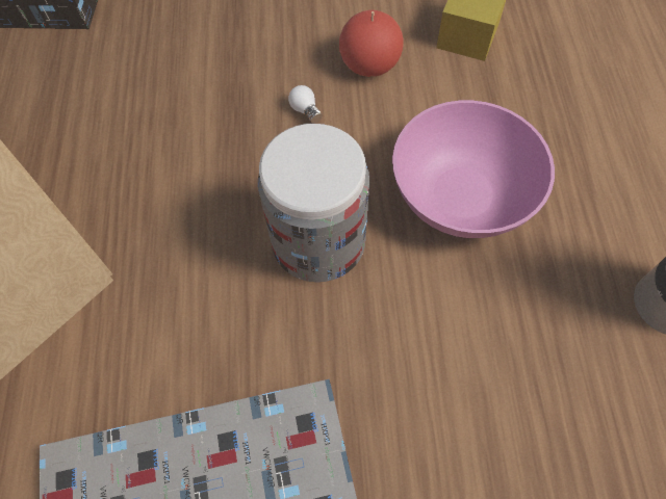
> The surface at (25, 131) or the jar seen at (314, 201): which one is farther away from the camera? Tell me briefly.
The surface at (25, 131) is further.
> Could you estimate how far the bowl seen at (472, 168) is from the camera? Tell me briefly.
It's roughly 0.582m from the lens.
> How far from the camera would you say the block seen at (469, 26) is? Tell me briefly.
Estimated at 0.618m.
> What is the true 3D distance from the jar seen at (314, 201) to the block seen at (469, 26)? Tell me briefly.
Close to 0.314m.
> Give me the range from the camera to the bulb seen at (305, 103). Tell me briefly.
Around 0.601m.
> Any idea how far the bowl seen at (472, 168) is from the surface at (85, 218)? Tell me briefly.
approx 0.375m
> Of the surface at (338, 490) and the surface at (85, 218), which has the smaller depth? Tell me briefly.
The surface at (338, 490).
